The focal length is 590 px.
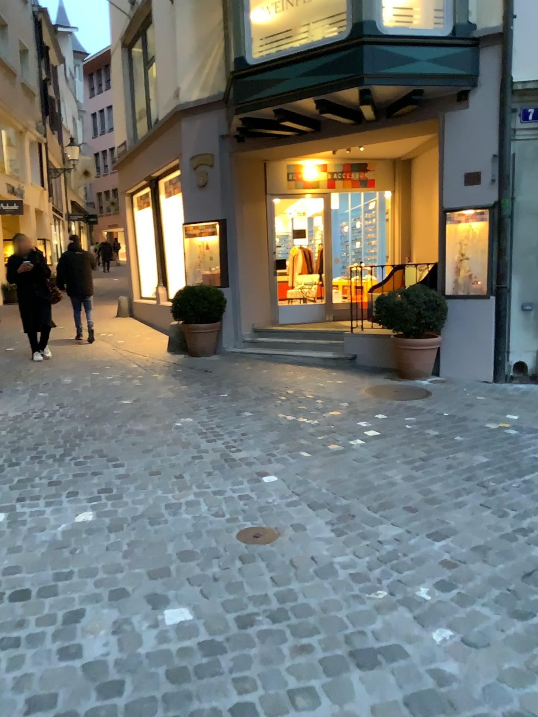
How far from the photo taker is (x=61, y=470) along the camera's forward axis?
3771 mm

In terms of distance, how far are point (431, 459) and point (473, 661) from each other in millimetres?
2095

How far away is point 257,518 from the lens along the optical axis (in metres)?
3.07

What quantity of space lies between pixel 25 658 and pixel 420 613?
141 centimetres

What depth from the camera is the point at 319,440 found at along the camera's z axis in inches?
174

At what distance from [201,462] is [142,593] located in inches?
63.2

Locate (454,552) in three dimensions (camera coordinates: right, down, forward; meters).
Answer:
(0.85, 0.92, 2.69)

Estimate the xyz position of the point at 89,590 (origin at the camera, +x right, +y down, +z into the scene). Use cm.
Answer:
(-72, 97, 237)

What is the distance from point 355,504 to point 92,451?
196 centimetres

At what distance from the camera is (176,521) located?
3031mm

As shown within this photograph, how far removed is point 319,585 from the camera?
2.42 meters

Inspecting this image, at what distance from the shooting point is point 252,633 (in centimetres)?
211

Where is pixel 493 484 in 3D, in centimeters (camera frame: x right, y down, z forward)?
(134, 80, 350)

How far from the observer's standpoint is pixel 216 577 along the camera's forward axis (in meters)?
2.49

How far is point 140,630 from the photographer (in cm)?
212

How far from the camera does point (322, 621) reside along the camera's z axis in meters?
2.17

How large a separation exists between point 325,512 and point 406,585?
0.79 m
